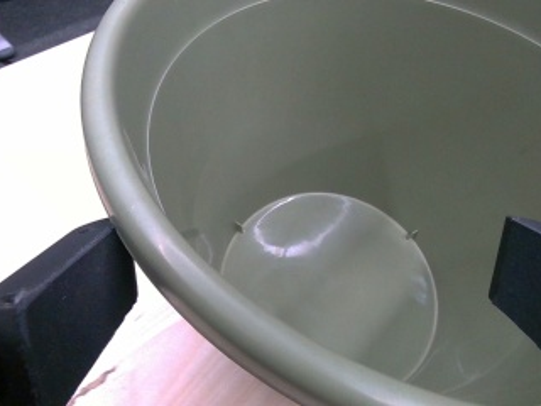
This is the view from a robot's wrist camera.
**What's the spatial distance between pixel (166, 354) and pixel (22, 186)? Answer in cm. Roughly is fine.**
Approximately 19 cm.

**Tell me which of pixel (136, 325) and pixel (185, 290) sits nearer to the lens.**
Pixel (185, 290).

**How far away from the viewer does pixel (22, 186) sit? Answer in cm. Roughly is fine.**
Approximately 31 cm.

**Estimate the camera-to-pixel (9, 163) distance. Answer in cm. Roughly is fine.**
Approximately 33 cm.

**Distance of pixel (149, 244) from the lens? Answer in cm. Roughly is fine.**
Approximately 7 cm.

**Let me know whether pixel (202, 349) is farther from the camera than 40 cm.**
No.

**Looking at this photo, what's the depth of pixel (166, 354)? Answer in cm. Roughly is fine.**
Approximately 25 cm.

